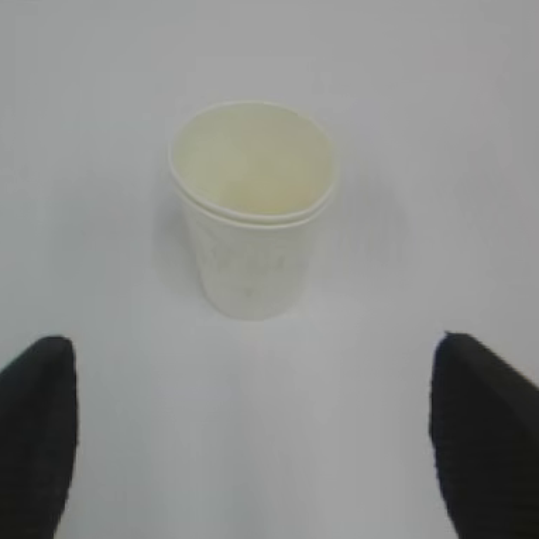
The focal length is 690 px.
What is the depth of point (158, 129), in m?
0.43
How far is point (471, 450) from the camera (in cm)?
10.0
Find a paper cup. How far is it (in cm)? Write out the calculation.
Location: (251, 164)
Edge pixels: (236, 103), (292, 306)
Span in pixels = √((292 - 236)² + (306 - 103)²) = 211 px
Physical span ≈ 10.2 cm
Depth = focal length × physical span / span in pixels = 690 × 10.2 / 211 = 33.4 cm
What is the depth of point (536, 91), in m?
0.46
